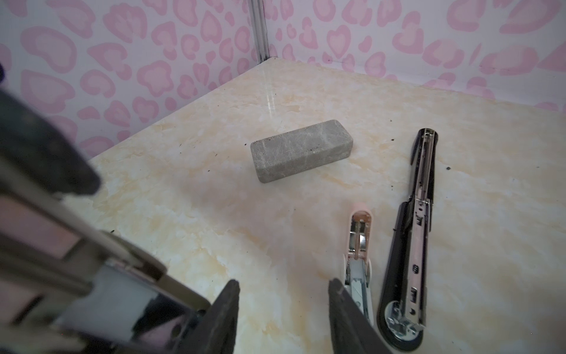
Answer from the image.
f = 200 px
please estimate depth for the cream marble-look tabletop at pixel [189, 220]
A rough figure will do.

It's 29 centimetres away.

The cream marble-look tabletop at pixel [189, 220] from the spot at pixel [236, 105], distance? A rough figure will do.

Around 31 centimetres, point to point.

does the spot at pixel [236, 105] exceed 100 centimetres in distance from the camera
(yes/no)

no

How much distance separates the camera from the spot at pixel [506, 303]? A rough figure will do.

19 centimetres, roughly.

